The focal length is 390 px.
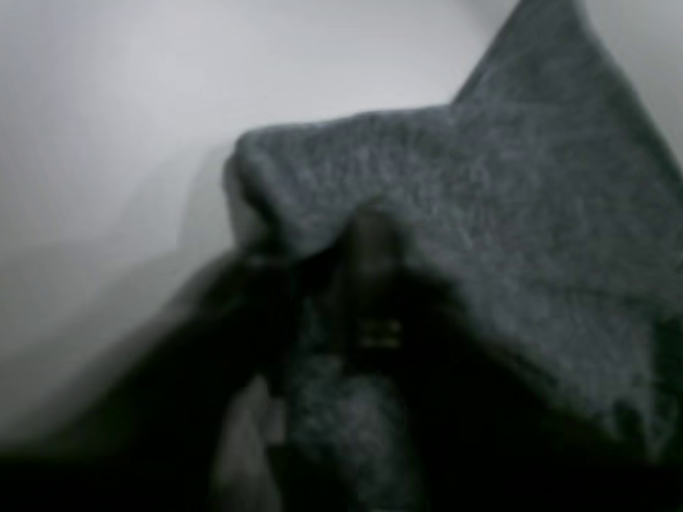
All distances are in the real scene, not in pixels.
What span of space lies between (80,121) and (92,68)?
0.013 m

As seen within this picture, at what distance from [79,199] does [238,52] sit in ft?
0.186

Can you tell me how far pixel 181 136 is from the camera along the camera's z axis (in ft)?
0.321

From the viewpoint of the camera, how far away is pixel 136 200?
9.3cm

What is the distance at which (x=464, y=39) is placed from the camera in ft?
0.479

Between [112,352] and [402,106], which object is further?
[402,106]

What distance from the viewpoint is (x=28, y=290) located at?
0.082 metres

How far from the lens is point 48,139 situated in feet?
0.274

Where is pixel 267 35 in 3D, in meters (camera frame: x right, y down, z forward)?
(-0.021, -0.063, 0.109)

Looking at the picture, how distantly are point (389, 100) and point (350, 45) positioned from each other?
2.1 centimetres

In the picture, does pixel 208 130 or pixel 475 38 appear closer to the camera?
pixel 208 130

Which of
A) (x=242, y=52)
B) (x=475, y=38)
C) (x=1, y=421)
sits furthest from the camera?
(x=475, y=38)

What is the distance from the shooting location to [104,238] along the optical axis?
8.9 cm

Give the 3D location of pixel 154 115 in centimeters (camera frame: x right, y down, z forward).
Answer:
(-4.7, -3.5, 9.5)

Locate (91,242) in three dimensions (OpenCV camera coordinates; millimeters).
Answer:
(-59, -3, 88)

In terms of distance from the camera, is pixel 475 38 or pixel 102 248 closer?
pixel 102 248

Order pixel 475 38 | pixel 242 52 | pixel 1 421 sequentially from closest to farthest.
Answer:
pixel 1 421
pixel 242 52
pixel 475 38

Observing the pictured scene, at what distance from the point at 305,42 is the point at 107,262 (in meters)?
0.083

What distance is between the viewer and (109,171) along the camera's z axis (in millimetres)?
90

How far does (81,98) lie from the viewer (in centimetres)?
8.7

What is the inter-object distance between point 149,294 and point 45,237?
2.6cm

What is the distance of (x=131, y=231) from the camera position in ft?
0.303
